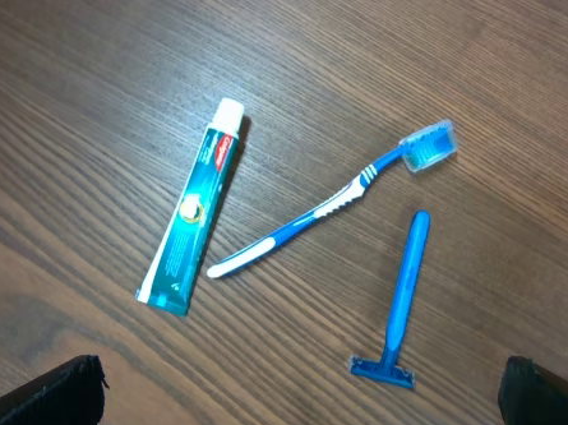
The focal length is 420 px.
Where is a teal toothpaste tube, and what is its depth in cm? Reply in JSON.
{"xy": [166, 287], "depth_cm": 27.2}
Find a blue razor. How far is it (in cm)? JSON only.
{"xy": [382, 370], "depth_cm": 26.0}
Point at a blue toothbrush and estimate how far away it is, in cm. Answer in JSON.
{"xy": [426, 147], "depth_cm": 27.3}
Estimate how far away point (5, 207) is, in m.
0.284
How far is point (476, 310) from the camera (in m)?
0.274
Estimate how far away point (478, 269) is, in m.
0.276
